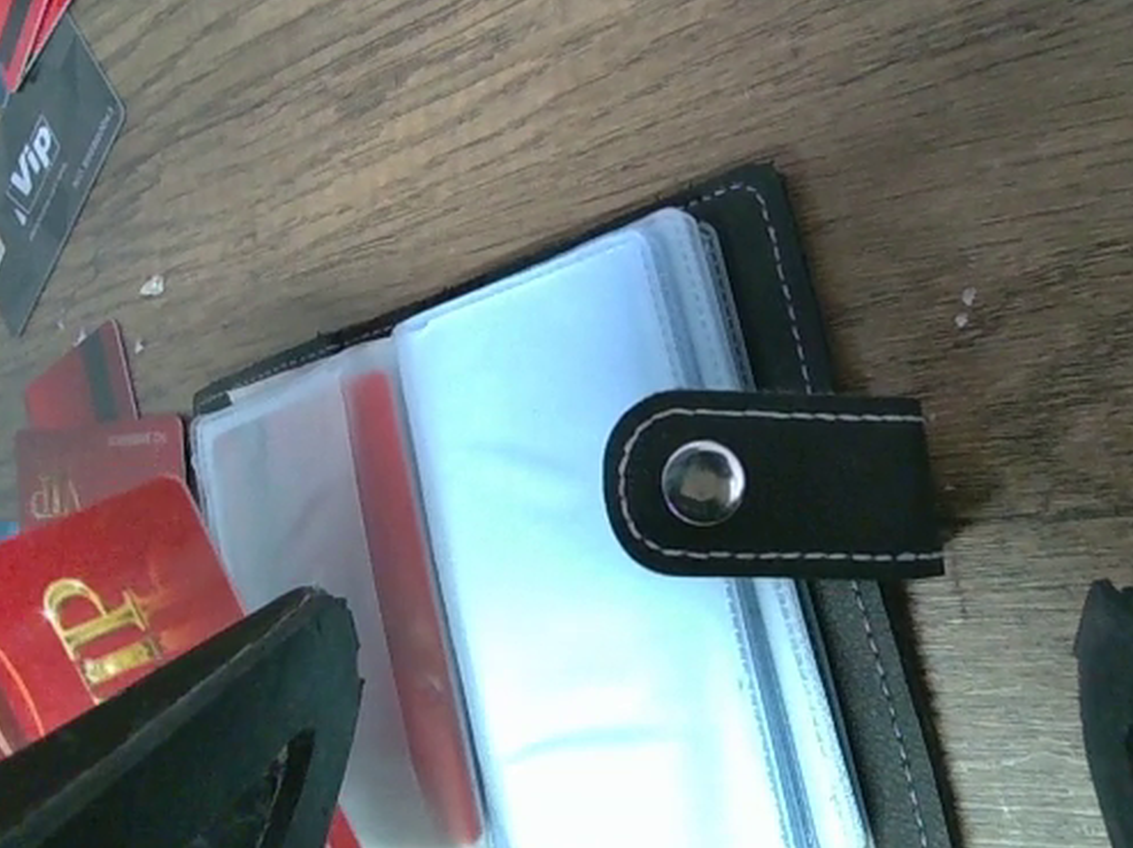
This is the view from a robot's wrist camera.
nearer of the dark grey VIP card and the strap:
The strap
